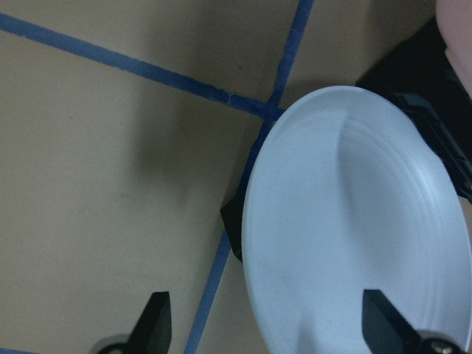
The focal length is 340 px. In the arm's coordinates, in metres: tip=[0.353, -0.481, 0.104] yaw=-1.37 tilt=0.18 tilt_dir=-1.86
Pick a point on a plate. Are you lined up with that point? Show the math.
Plate: pixel (352, 210)
Spot straight below the gripper: (255, 279)
Gap right in the image ≈ 0.084 m
Gap up in the image ≈ 0.015 m
Image right, in the arm's axes = (cos(yaw), sin(yaw)) = (cos(-1.37), sin(-1.37)) = (0.199, -0.980)
Image up, in the arm's axes = (-sin(yaw), cos(yaw)) = (0.980, 0.199)
Move = gap right × image right + gap up × image up = 0.084 × (0.199, -0.980) + 0.015 × (0.980, 0.199) = (0.031, -0.079) m
New position = tip + move = (0.353, -0.481) + (0.031, -0.079) = (0.384, -0.560) m
Distance to move = √(0.031² + (-0.079)²) = 0.085 m
Lined up (within 0.02 m)? 0.085 ≥ 0.02, so no
